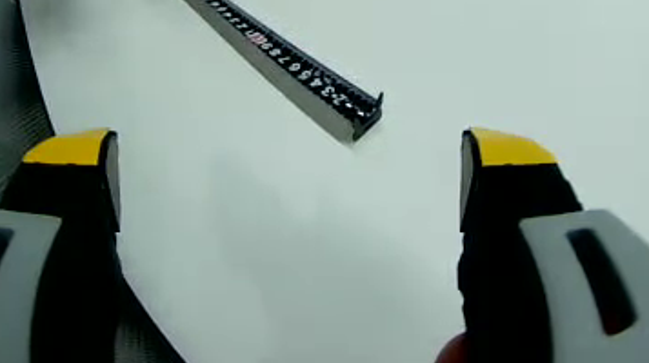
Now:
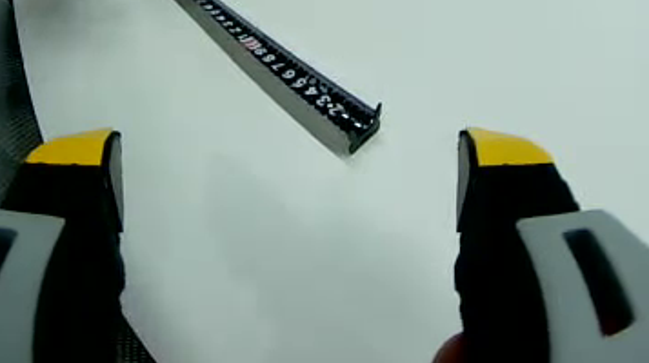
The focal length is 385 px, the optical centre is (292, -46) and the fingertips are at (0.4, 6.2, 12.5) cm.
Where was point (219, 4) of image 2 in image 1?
[225, 2]
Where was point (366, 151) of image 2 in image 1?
[368, 139]
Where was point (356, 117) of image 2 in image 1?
[359, 106]
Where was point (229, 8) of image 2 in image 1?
[236, 5]
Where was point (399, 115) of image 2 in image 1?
[400, 106]
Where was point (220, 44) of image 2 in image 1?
[228, 39]
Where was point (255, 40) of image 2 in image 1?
[261, 36]
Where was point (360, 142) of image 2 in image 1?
[363, 130]
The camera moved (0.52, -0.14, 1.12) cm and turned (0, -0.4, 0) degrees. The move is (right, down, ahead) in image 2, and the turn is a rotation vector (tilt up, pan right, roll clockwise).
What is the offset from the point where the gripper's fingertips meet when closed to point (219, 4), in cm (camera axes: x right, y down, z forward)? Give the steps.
Same point in image 1: (225, 2)
Lens distortion: small
With the camera's turn undone = (225, 2) rotated by (0, 0.4, 0) degrees = (228, 2)
Parallax in x = 228 - 219 = 9 px, too small to triangulate
Estimated depth ≈ 30.0 cm
Right of the camera ≈ -5.8 cm
Down from the camera ≈ 4.0 cm
Offset = (right, down, depth) - fingertips = (-5.8, 4.0, 30.0) - (0.4, 6.2, 12.5) = (-6.2, -2.2, 17.5) cm
Between the fingers? no
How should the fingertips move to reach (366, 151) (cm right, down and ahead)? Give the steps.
Same point in image 1: (368, 139)
Lens distortion: too large to triangulate
Estimated depth ≈ 18.6 cm
Right of the camera ≈ 4.0 cm
Down from the camera ≈ 10.7 cm
Offset = (right, down, depth) - fingertips = (4.0, 10.7, 18.6) - (0.4, 6.2, 12.5) = (3.6, 4.5, 6.1) cm
Between the fingers? no
